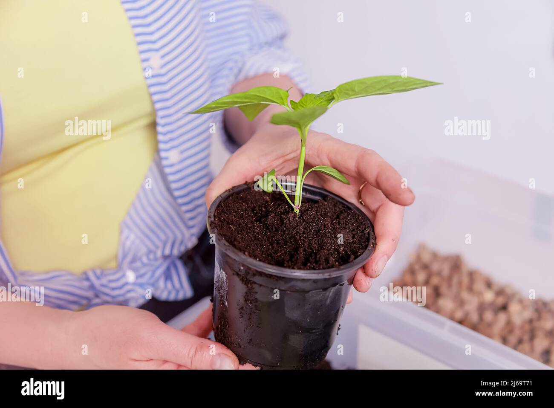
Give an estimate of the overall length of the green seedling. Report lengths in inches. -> 5.9 inches
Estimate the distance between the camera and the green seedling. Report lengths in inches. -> 14.6 inches
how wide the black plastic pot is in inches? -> 4.6 inches
